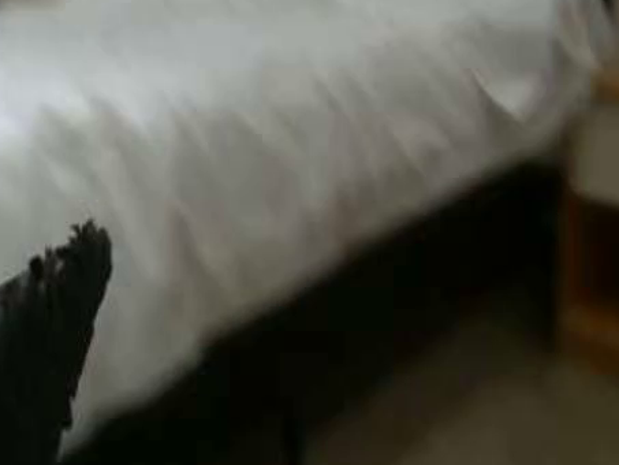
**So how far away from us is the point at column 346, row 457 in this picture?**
Approximately 46.3 in.

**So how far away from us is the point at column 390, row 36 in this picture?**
Approximately 39.5 in.

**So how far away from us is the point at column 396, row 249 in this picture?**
Approximately 44.0 in.

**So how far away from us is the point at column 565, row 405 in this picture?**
Approximately 48.2 in.

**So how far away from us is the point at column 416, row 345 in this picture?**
Approximately 56.6 in.

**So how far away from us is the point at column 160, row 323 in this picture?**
Approximately 28.3 in.

